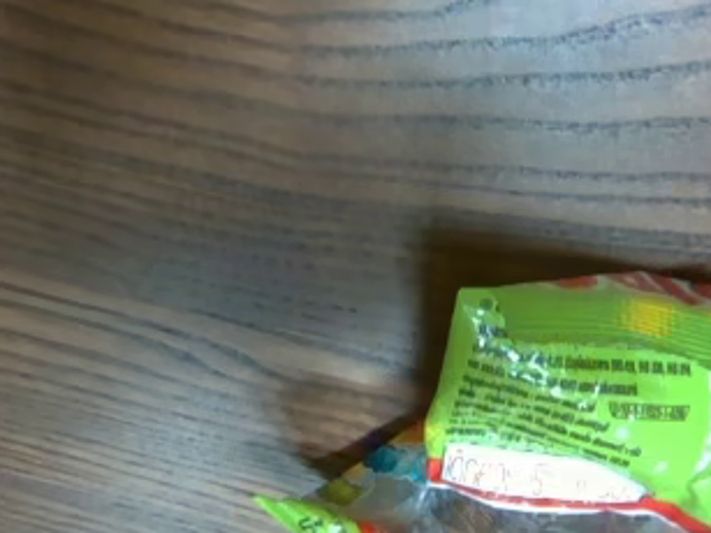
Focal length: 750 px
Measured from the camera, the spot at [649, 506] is 179 mm away.
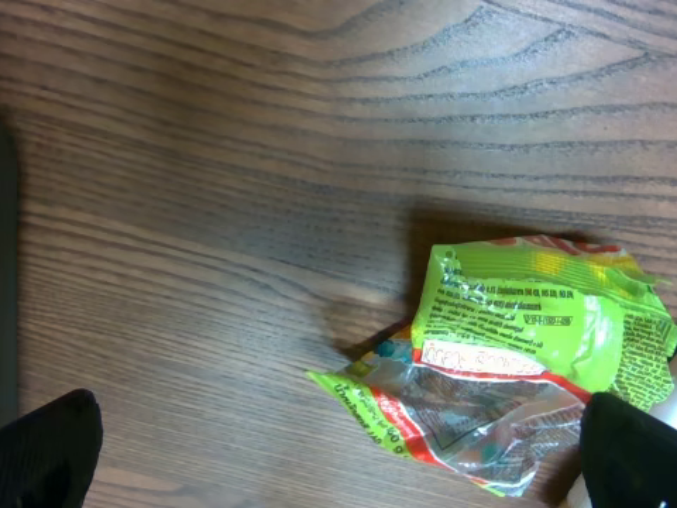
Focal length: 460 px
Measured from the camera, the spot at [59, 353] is 246 mm away.
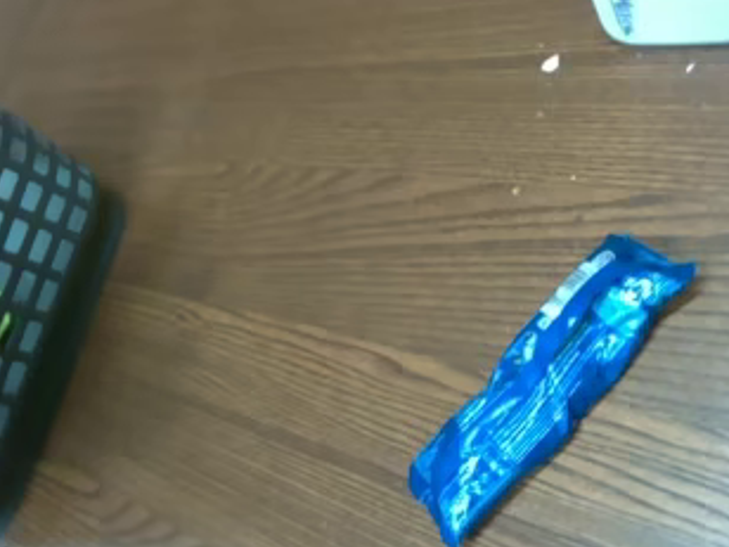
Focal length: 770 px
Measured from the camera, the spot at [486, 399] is 412 mm away.
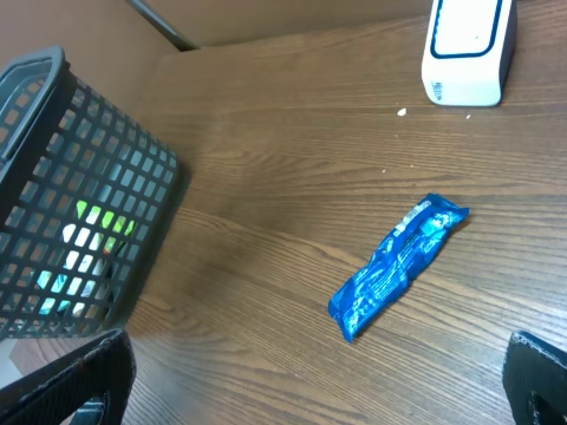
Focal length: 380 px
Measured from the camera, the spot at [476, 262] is 385 mm away.
